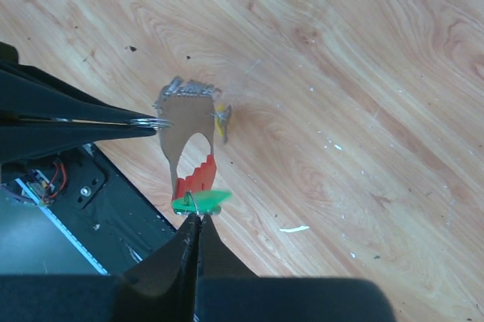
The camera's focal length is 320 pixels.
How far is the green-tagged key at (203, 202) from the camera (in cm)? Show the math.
Physical size ≈ 2.6 cm
Edges: (172, 203), (221, 202)
Apparent size = √((221 - 172)² + (203 - 202)²) = 49 px
Distance from the camera = focal length × physical size / apparent size = 320 × 2.6 / 49 = 17.0 cm
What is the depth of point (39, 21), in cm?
42.9
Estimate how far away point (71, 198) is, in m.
0.446
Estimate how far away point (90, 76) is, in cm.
42.1
